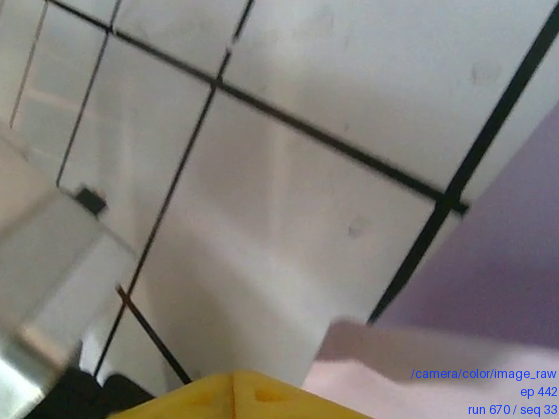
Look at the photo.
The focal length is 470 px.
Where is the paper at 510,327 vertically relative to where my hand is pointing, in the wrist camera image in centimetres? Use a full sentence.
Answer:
In the gripper frame, the vertical correction needed to align with the paper at 510,327 is 0.7 centimeters up.
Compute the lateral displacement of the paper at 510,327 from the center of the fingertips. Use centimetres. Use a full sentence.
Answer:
Centering the tool tip on the paper at 510,327 calls for a sideways translation of 6.0 centimeters to the right.
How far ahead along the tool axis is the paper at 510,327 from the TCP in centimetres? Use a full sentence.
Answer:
Looking down the gripper's axis, the fingertips are behind the paper at 510,327 by 1.3 centimeters.
